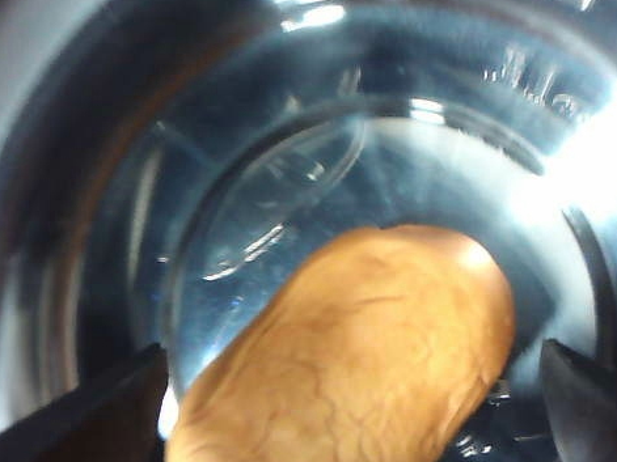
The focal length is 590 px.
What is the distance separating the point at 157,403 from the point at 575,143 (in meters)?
0.119

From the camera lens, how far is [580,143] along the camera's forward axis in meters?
0.150

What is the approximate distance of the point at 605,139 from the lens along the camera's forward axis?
0.144m

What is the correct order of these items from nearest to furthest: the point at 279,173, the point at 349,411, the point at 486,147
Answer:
the point at 349,411 < the point at 486,147 < the point at 279,173

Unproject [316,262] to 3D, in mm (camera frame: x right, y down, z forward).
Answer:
(2, 6, 118)

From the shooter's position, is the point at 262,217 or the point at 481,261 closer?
the point at 481,261

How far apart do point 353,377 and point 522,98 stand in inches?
3.59

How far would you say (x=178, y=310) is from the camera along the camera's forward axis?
7.61 inches

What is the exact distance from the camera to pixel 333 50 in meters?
0.164

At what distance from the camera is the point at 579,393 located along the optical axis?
0.341 ft

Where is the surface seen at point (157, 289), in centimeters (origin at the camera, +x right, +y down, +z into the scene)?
(-4.7, 1.9, 19.2)

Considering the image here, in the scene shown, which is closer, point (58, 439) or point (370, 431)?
point (58, 439)

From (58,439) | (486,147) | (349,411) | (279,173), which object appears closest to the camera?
(58,439)

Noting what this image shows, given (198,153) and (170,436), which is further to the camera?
(198,153)

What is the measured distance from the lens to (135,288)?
0.619ft

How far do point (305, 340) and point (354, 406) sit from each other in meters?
0.015

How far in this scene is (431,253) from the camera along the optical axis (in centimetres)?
11.6

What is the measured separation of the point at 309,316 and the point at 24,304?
0.331 ft

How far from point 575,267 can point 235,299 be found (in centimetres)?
10.4

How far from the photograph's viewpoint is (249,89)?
17.4 cm

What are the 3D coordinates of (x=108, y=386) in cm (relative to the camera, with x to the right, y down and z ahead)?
(-3.4, 2.7, 10.7)

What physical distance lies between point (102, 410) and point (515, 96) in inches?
4.88

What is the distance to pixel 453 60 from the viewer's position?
15.8cm
